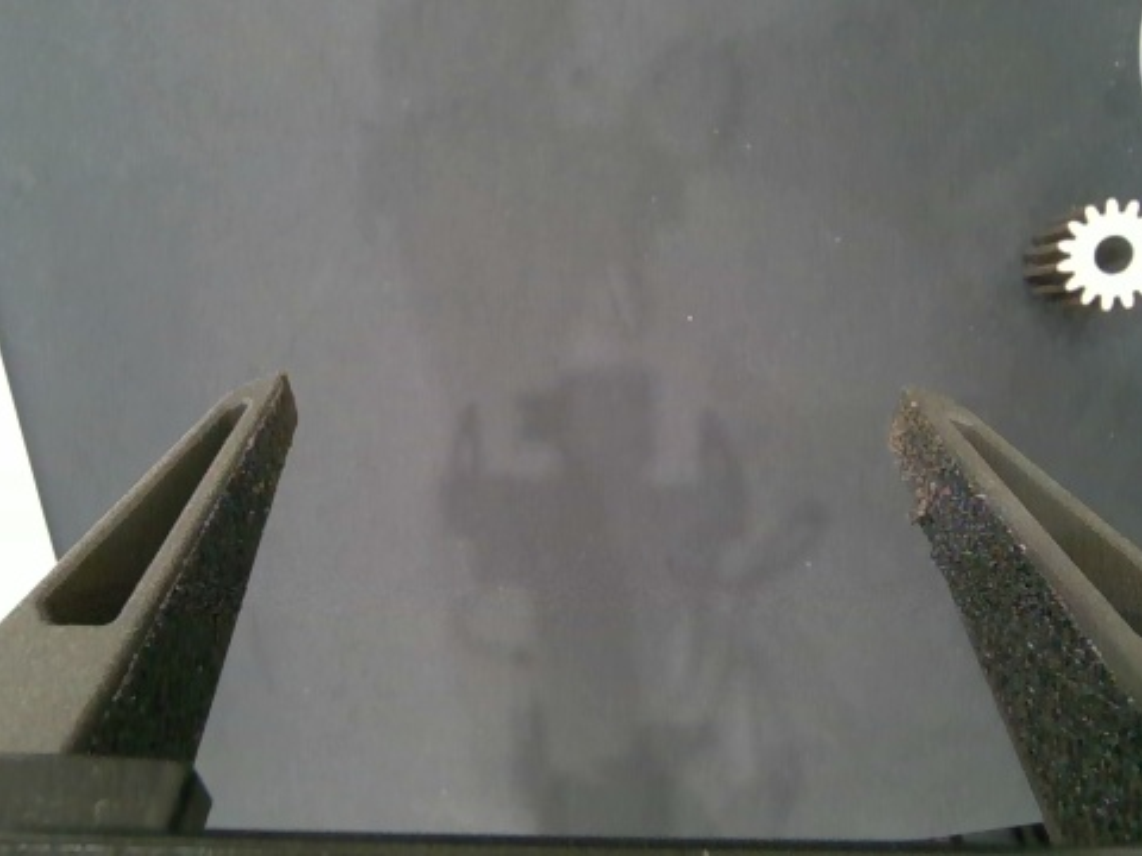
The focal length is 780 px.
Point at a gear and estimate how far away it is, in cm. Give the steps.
Pixel: (1095, 257)
Edges: (1073, 217), (1130, 308)
Size in pixels = sqrt((1130 - 1073)^2 + (308 - 217)^2) = 107 px
Real size ≈ 4.3 cm
Distance = focal length * real size / size in pixels = 780 * 4.3 / 107 = 31.3 cm
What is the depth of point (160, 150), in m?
0.347
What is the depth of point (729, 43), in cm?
32.6
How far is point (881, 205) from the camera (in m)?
0.328
